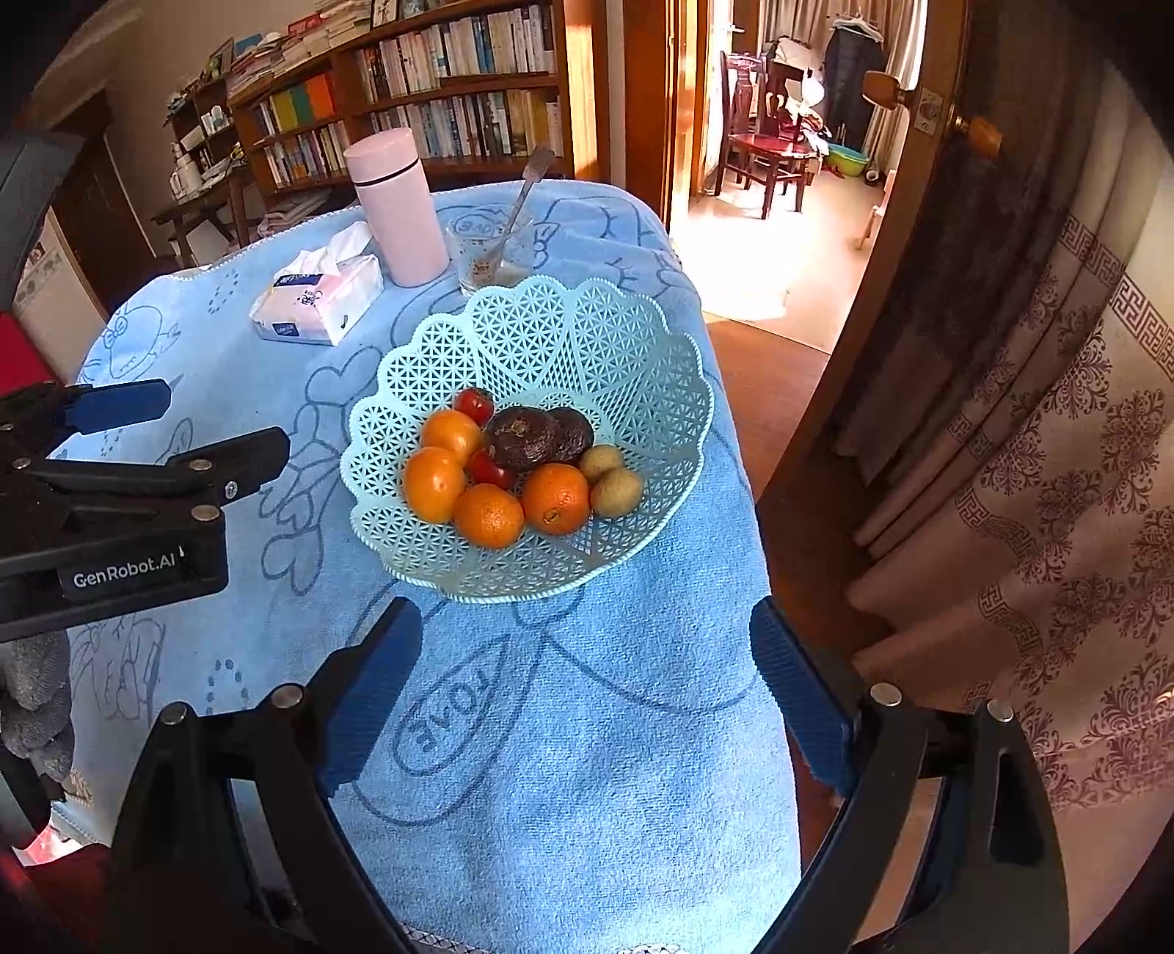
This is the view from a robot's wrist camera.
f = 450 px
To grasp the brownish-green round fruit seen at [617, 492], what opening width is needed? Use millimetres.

About 24 mm across.

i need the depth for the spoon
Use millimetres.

Close to 311 mm.

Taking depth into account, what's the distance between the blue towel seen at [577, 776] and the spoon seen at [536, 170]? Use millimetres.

Approximately 422 mm.

